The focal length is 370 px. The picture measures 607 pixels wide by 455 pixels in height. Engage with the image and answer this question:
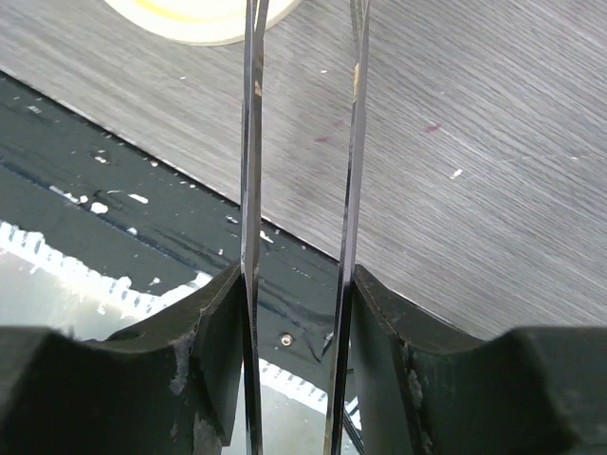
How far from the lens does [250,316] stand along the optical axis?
13.3 cm

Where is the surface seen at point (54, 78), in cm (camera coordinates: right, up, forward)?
(-17.0, 10.1, 24.9)

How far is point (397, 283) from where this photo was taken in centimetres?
27.8

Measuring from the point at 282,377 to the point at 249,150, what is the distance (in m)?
0.189

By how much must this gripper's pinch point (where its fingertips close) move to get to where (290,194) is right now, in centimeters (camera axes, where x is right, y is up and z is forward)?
(-0.7, 4.1, 11.3)

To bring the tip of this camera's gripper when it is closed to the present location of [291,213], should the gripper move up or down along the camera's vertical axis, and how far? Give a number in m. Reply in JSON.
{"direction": "up", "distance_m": 0.028}

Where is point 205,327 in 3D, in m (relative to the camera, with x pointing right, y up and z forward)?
(-0.022, -0.022, 0.082)

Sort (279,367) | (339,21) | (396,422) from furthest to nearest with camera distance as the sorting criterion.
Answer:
1. (279,367)
2. (339,21)
3. (396,422)

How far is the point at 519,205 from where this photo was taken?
25.2 cm

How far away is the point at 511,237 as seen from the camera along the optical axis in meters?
0.260

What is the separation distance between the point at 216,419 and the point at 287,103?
201mm

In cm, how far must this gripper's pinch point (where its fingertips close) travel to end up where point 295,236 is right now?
12.4

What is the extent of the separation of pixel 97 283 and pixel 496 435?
32.0 cm

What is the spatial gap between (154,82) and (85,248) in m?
0.139

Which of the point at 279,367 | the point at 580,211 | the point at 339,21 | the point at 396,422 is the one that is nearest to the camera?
the point at 396,422

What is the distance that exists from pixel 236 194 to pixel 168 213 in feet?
0.178

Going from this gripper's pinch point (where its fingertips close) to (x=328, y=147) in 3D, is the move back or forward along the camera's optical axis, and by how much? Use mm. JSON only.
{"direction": "forward", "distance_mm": 101}

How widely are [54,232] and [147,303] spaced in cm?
8.9

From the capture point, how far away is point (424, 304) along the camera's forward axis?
0.282m

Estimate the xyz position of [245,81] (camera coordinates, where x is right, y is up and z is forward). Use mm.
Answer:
(-39, 94, 240)

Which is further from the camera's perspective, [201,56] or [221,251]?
[221,251]

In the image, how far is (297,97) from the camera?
0.791ft

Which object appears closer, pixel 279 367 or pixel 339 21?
pixel 339 21

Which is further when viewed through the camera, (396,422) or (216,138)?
(216,138)

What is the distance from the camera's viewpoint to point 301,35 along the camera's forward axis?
0.229 meters

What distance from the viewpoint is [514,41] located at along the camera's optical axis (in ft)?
0.725

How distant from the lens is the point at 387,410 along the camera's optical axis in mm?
69
